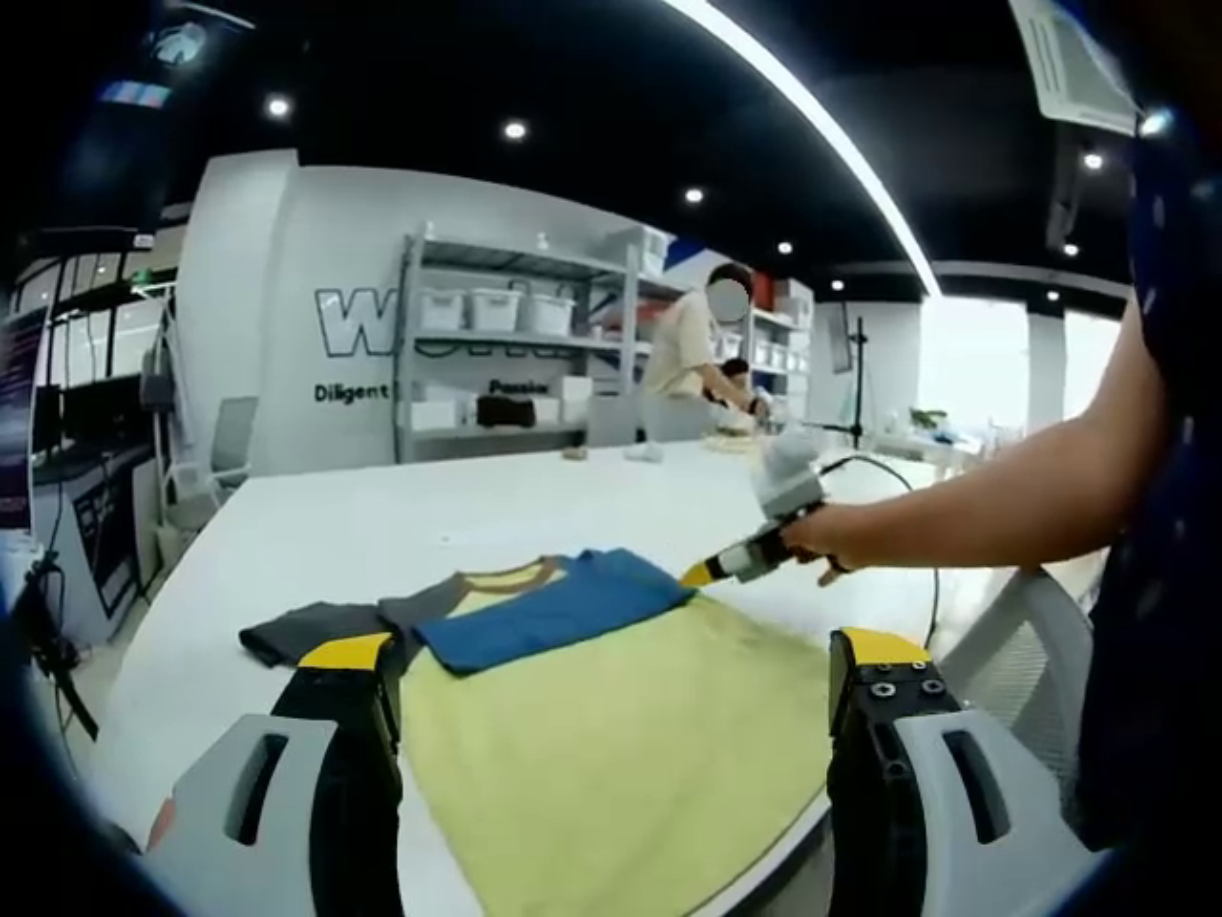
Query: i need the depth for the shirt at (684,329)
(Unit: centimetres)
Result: 178.9 cm
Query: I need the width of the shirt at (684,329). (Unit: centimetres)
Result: 26.6 cm
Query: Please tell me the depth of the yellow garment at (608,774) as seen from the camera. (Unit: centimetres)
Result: 21.1 cm
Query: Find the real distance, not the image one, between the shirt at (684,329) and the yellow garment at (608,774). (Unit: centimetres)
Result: 179.7 cm
